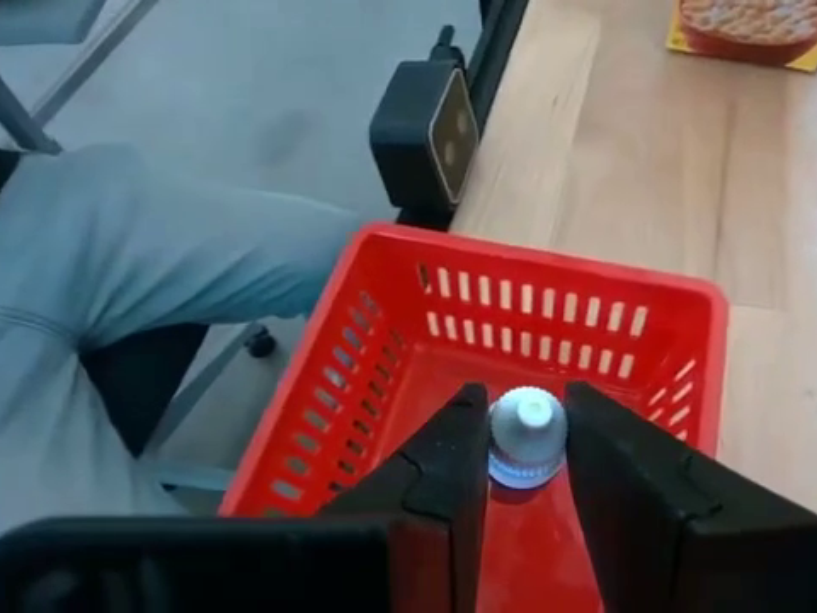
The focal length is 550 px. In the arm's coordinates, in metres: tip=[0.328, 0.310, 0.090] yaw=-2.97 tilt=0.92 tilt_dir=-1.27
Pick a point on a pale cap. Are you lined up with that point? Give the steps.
Pale cap: pixel (523, 431)
Where the gripper would land if lowered vertically: (525, 404)
Error right in the picture ≈ 0.001 m
Error up in the picture ≈ -0.008 m
Picture right, in the arm's axes = (cos(yaw), sin(yaw)) = (cos(-2.97), sin(-2.97)) = (-0.985, -0.171)
Picture up, in the arm's axes = (-sin(yaw), cos(yaw)) = (0.171, -0.985)
Move = error right × picture right + error up × picture up = 0.001 × (-0.985, -0.171) + (-0.008) × (0.171, -0.985) = (-0.002, 0.008) m
Goal = tip + move = (0.328, 0.310) + (-0.002, 0.008) = (0.326, 0.318) m
Distance to move = √((-0.002)² + 0.008²) = 0.008 m
Lined up (within 0.02 m)? 0.008 < 0.02, so yes
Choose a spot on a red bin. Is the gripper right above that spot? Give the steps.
Red bin: pixel (433, 307)
Where the gripper would land if lowered vertically: (525, 404)
Error right in the picture ≈ -0.034 m
Error up in the picture ≈ 0.062 m
Picture right, in the arm's axes = (cos(yaw), sin(yaw)) = (cos(-2.97), sin(-2.97)) = (-0.985, -0.171)
Picture up, in the arm's axes = (-sin(yaw), cos(yaw)) = (0.171, -0.985)
Move = error right × picture right + error up × picture up = -0.034 × (-0.985, -0.171) + 0.062 × (0.171, -0.985) = (0.044, -0.055) m
Goal = tip + move = (0.328, 0.310) + (0.044, -0.055) = (0.372, 0.255) m
Distance to move = √(0.044² + (-0.055)²) = 0.070 m
Lined up (within 0.02 m)? 0.070 ≥ 0.02, so no
